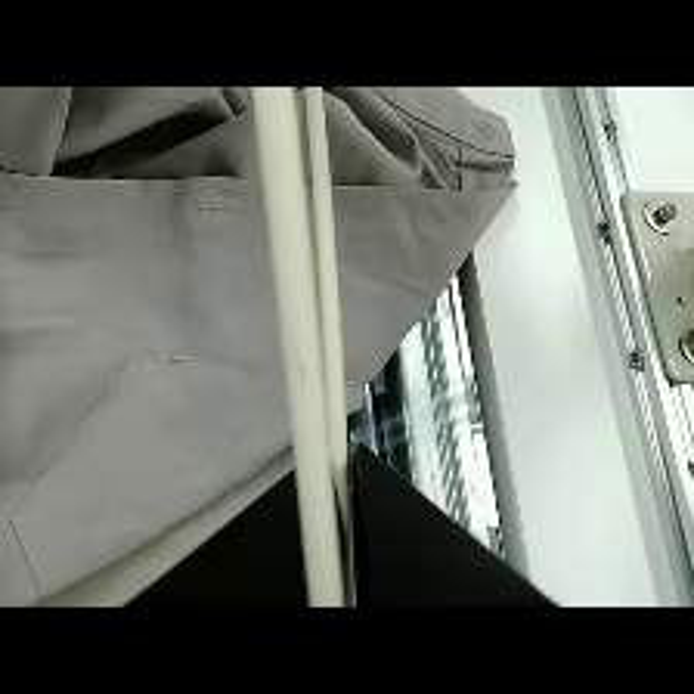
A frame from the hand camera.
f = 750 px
From this vantage point, how far off is the point at x=85, y=515? -> around 25.6cm
Straight-line distance, the point at x=227, y=543 to the point at x=444, y=196? -> around 28.3cm
Distance of the point at x=85, y=543 from the lens? -> around 25.4cm
What is the depth value of the point at x=673, y=472? -> around 33.6cm
Answer this for the image: the point at x=32, y=574 closer to the camera than the point at x=227, y=543? (yes/no) -> no
